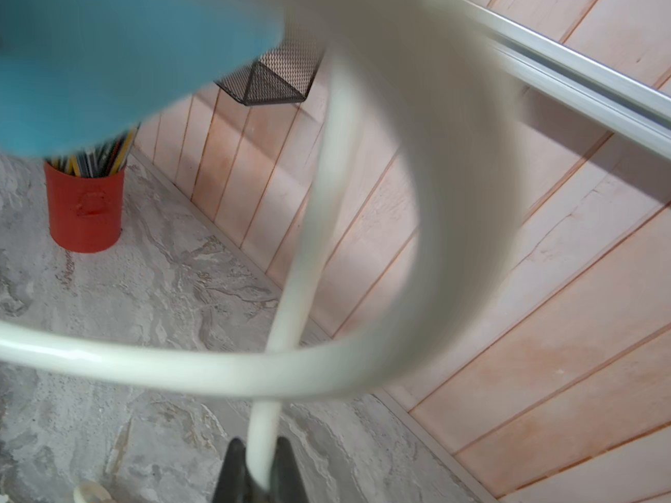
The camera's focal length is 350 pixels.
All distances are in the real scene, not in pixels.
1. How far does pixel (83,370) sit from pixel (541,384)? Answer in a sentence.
The distance from pixel (541,384) to pixel (83,370) is 486 millimetres.
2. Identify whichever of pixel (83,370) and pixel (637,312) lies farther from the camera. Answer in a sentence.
Of pixel (83,370) and pixel (637,312), the one farther from the camera is pixel (637,312).
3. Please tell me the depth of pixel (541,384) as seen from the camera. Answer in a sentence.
Looking through the camera, pixel (541,384) is about 440 millimetres away.
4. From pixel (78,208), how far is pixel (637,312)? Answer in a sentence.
The Euclidean distance from pixel (78,208) to pixel (637,312) measures 593 millimetres.
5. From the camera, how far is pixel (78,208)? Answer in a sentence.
The z-distance from the camera to pixel (78,208) is 370 millimetres.
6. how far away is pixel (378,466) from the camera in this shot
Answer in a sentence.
Pixel (378,466) is at a depth of 421 millimetres.
